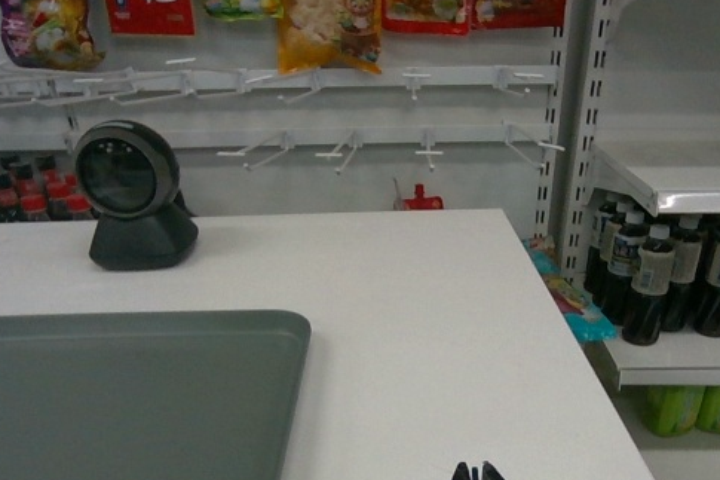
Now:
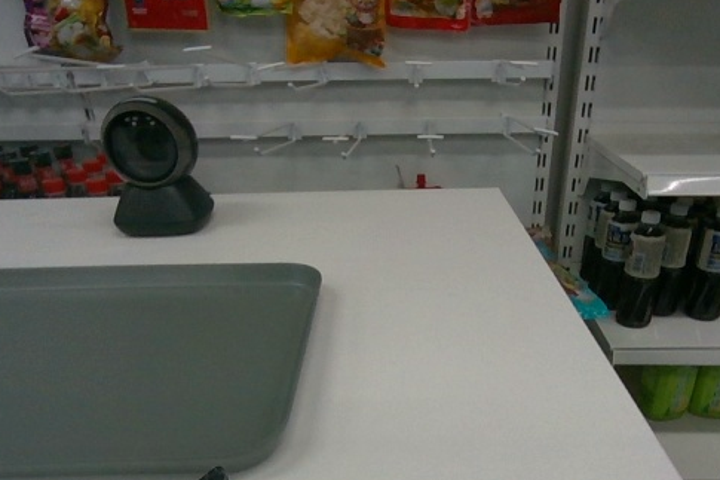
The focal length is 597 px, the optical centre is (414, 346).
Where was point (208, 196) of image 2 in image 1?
[192, 224]
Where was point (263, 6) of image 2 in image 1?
[252, 10]
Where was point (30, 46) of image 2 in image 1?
[7, 53]
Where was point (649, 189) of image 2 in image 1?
[659, 206]
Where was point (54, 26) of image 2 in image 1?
[32, 31]
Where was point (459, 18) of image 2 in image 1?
[459, 22]
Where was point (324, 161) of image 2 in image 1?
[318, 170]
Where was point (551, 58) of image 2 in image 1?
[555, 63]
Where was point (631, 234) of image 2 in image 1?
[639, 248]
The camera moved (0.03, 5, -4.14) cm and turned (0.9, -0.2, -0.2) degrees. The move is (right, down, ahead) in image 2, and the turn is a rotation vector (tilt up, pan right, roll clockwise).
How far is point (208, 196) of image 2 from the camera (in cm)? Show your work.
Match in image 1: (192, 224)
Lens distortion: small
Corrected for the turn = (192, 224) rotated by (-0.9, 0.2, 0.2) degrees = (195, 233)
Shift in y = 233 - 196 = 37 px
Pixels from centre = 233 - 346 = -113 px
Depth = (focal length * move down - pixels from centre * move ahead) / shift = (597 * 5 - (-113) * (-4.14)) / 37 = (2985 - 467.82) / 37 = 2517.18 / 37 = 68.0 cm
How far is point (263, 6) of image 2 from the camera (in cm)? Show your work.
Match in image 1: (252, 10)
Lens distortion: small
Corrected for the turn = (252, 10) rotated by (-0.9, 0.2, 0.2) degrees = (257, 22)
Shift in y = 22 - 6 = 16 px
Pixels from centre = 22 - 346 = -324 px
Depth = (focal length * move down - pixels from centre * move ahead) / shift = (597 * 5 - (-324) * (-4.14)) / 16 = (2985 - 1341.36) / 16 = 1643.64 / 16 = 102.7 cm
